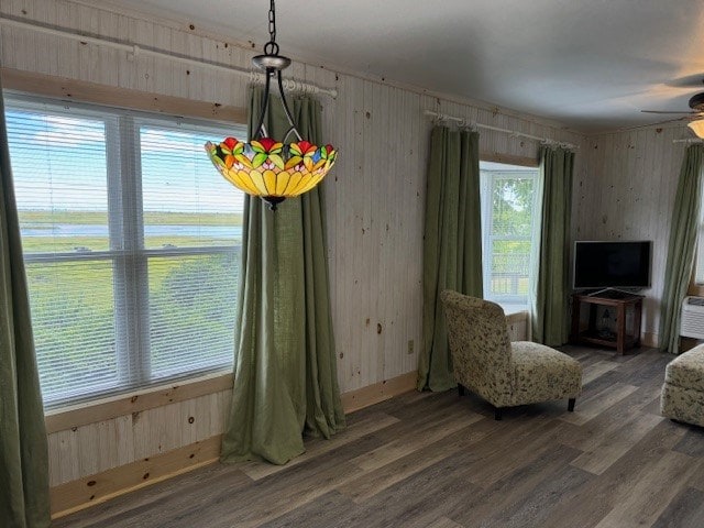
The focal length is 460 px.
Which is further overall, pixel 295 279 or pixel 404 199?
pixel 404 199

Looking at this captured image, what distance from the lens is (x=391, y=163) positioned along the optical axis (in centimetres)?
358

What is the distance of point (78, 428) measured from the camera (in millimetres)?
2307

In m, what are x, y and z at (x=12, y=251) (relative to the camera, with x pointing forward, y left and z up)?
(2.00, 1.46, 0.05)

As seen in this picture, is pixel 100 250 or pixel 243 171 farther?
pixel 100 250

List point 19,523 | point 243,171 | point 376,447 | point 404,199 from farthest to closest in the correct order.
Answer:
point 404,199
point 376,447
point 19,523
point 243,171

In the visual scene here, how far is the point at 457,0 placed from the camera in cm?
218

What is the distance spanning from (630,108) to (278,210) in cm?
354

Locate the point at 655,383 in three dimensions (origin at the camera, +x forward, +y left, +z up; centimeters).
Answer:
(416, -271, -107)

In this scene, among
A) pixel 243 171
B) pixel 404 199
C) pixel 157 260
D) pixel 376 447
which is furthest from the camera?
pixel 404 199

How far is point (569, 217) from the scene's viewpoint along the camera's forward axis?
516cm

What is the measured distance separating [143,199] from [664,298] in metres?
5.22

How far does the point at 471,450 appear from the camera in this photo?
2.95 metres

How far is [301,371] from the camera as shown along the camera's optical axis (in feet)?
9.70

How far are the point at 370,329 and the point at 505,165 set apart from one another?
7.50 ft

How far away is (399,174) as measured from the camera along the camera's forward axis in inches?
144

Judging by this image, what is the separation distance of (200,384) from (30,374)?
0.86m

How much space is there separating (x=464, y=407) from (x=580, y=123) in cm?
338

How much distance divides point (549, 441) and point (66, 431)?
2.83 m

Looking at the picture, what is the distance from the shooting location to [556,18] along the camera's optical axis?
2.35 metres

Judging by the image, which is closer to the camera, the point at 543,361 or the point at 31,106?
the point at 31,106

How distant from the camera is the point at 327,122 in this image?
315 centimetres

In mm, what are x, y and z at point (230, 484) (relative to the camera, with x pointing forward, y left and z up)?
(2557, 668, -1213)
